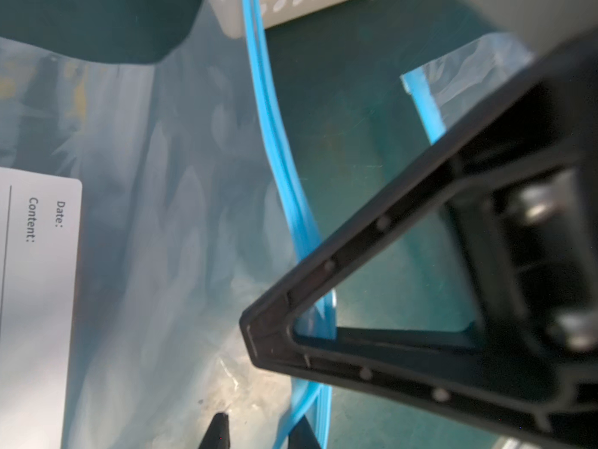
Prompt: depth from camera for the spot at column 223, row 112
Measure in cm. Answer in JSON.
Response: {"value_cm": 17}

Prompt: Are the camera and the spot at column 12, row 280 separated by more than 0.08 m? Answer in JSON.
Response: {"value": true}

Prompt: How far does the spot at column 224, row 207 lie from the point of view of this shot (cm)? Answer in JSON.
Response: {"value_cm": 17}

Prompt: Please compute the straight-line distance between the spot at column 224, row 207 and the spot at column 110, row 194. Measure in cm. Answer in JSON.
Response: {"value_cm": 6}

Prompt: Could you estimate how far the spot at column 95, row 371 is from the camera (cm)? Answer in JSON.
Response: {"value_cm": 13}

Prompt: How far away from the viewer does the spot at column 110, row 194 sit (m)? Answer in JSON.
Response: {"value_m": 0.14}

